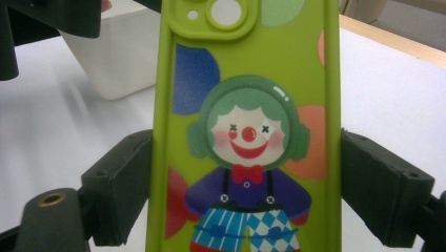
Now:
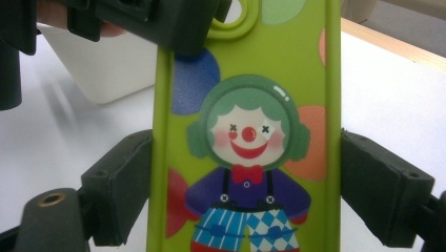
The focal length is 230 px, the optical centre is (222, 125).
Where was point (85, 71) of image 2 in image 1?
[98, 69]
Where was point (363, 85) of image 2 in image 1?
[366, 81]
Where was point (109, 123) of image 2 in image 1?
[120, 117]
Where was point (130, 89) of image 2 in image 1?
[140, 86]
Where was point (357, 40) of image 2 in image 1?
[361, 38]
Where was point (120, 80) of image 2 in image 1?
[130, 77]
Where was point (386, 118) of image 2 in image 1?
[388, 112]
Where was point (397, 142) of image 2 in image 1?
[398, 136]
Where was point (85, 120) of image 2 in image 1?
[98, 114]
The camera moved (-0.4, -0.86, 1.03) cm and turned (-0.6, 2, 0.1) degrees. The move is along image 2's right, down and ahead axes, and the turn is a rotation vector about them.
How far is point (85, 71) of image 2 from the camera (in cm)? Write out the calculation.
Match in image 1: (98, 69)
Lens distortion: small
Without the rotation = (98, 69) rotated by (0.6, -2, -0.1) degrees = (87, 66)
Shift in y = 66 - 71 = -5 px, too small to triangulate
Estimated depth ≈ 21.8 cm
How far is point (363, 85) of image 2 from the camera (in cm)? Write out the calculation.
Match in image 1: (366, 81)
Lens distortion: small
Without the rotation = (366, 81) rotated by (0.6, -2, -0.1) degrees = (355, 79)
Shift in x = 355 - 363 = -8 px, too small to triangulate
Estimated depth ≈ 28.0 cm
